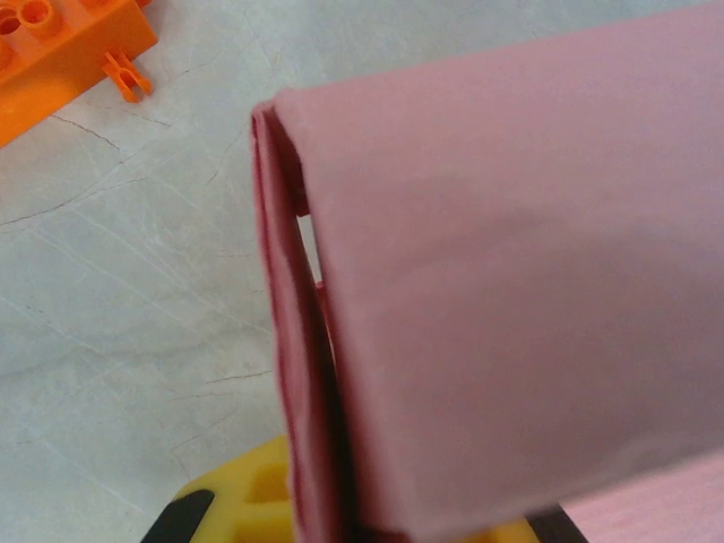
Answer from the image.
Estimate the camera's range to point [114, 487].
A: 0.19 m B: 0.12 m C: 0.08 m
B
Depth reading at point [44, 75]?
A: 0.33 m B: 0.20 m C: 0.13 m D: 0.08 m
C
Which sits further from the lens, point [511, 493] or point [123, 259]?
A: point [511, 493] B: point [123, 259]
B
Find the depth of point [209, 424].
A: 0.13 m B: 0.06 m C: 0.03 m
A
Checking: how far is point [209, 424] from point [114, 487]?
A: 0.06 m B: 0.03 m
B
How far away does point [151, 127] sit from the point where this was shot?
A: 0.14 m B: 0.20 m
A
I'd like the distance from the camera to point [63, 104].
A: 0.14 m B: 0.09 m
A
